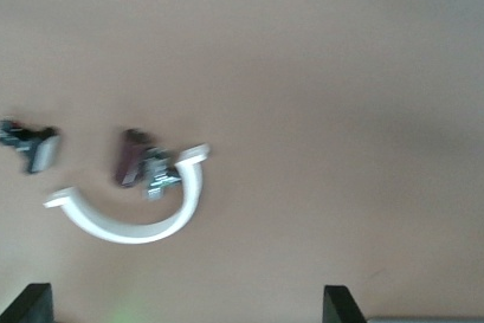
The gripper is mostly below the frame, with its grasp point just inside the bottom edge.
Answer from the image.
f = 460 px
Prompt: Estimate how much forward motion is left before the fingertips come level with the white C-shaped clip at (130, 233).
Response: 38.1 centimeters

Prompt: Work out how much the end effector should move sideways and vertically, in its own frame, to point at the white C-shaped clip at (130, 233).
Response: left by 9.4 centimeters; down by 8.7 centimeters

